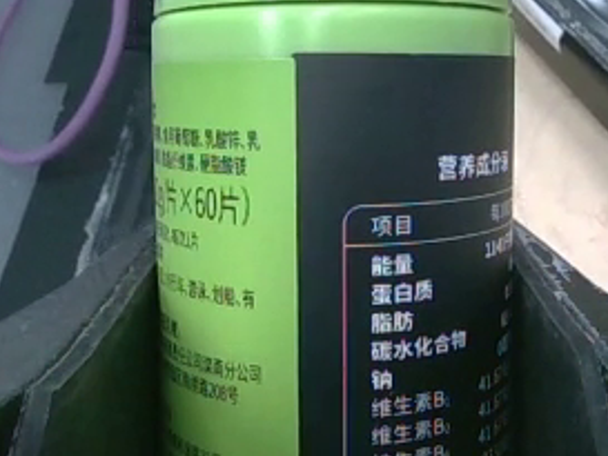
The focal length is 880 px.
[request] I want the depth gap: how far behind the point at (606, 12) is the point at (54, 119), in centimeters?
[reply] 14.9cm.
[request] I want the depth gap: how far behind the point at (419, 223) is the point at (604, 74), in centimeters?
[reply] 23.1cm.
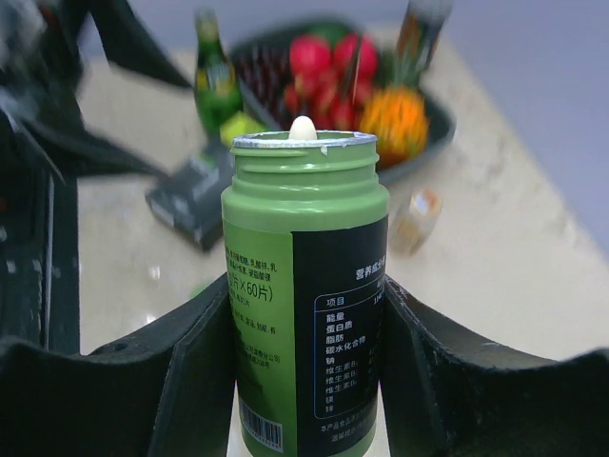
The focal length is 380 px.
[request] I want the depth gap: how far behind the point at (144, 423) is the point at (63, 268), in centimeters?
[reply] 40.4cm.
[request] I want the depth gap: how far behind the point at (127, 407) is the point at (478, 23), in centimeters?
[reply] 62.2cm.
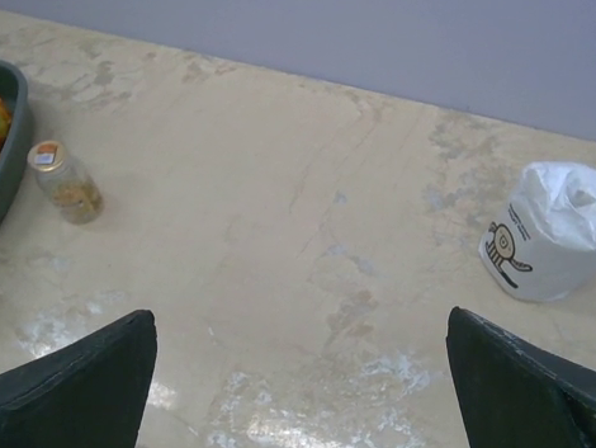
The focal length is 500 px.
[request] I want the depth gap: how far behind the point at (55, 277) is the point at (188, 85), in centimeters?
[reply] 14.7cm.
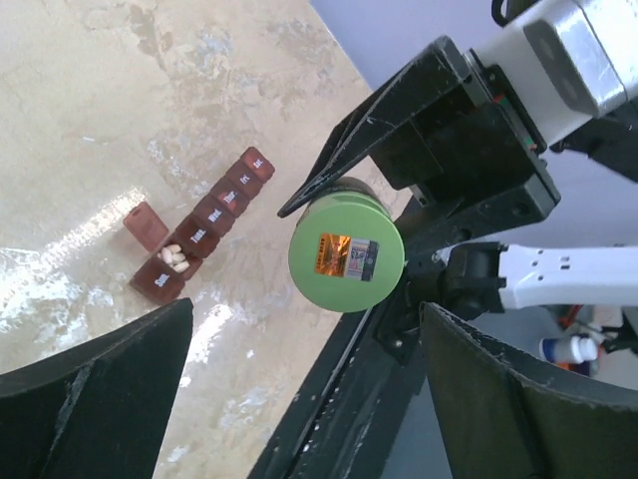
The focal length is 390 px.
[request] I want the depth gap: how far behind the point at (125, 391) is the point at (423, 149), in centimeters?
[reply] 12.9cm.
